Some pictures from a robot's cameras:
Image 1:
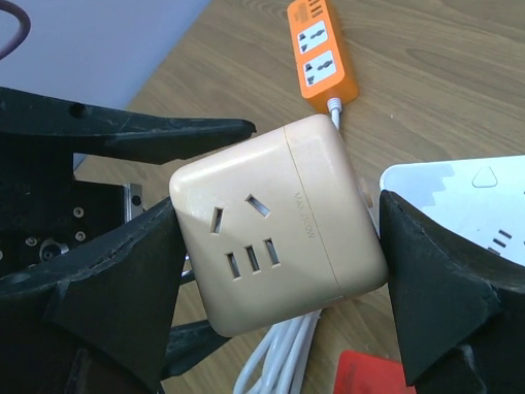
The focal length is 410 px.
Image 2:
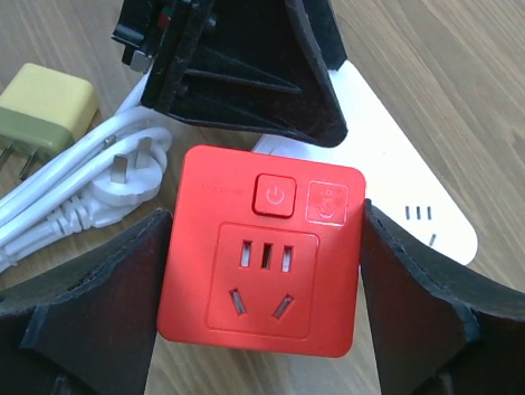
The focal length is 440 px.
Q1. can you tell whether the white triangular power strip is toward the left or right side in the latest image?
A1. right

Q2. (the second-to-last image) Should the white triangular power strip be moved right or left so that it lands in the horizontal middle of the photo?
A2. left

